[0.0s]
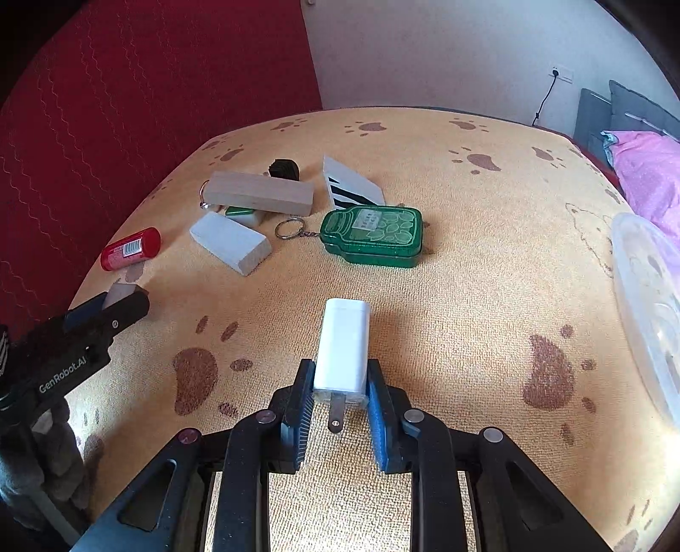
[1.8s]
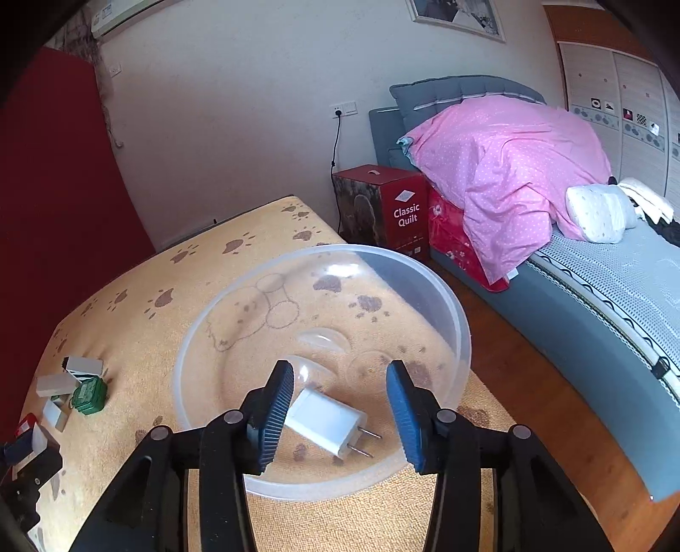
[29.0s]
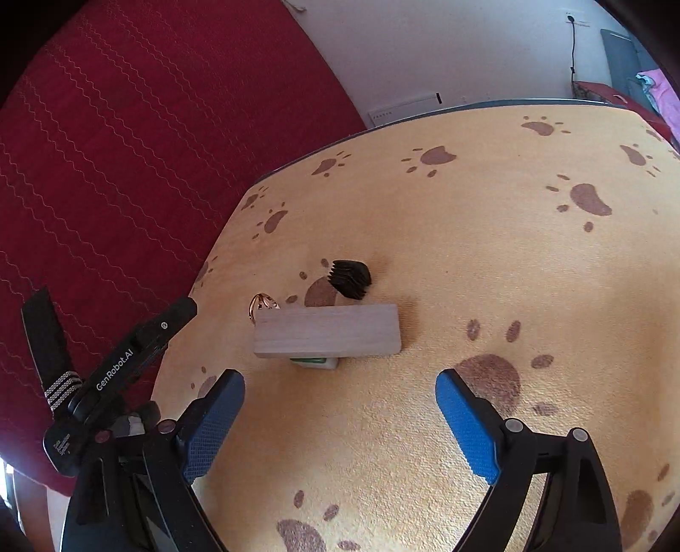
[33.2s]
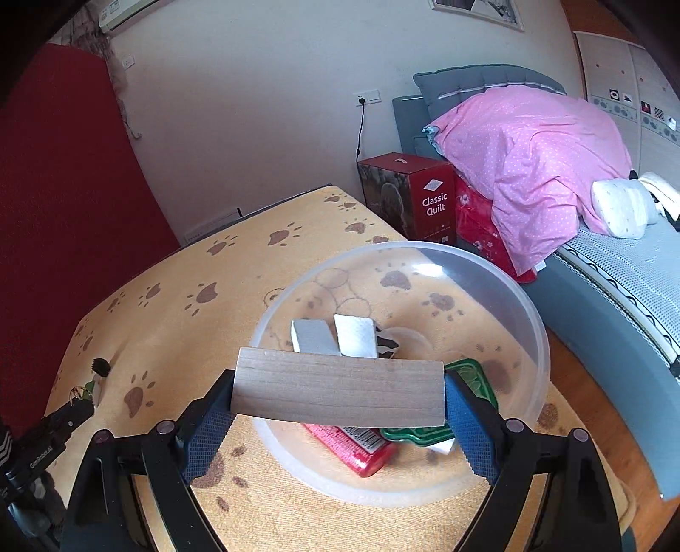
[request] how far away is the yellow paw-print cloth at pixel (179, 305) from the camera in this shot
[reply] 13.0 in.
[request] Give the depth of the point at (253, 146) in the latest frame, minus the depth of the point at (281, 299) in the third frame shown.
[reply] 40.0 in.
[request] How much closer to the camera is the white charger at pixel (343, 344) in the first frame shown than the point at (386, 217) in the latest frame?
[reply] 50.1 in.
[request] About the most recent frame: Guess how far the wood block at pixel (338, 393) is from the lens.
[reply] 3.9 in.
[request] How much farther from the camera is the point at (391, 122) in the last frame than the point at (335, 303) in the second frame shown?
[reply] 43.5 in.
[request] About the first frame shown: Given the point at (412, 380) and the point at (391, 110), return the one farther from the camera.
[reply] The point at (391, 110).
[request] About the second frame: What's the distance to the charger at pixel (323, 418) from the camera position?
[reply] 5.6 in.
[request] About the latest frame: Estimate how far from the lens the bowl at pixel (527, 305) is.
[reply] 6.5 in.
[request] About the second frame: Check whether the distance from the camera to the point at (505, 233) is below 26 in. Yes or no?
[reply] No.
